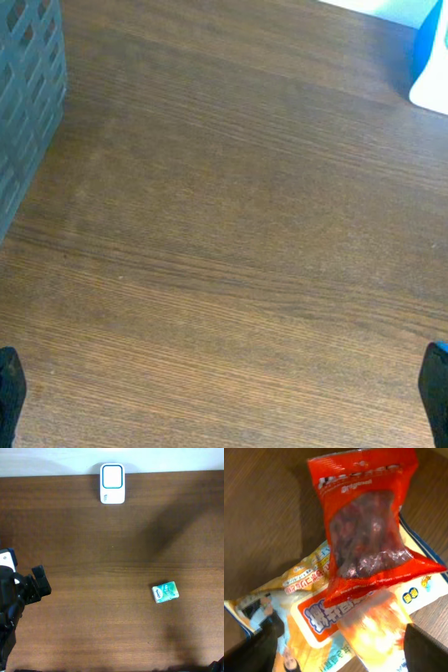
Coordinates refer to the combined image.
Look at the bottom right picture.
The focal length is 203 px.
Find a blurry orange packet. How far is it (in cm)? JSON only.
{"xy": [373, 628], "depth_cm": 15.8}
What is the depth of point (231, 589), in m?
0.25
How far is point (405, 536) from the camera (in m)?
0.21
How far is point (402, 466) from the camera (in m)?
0.21
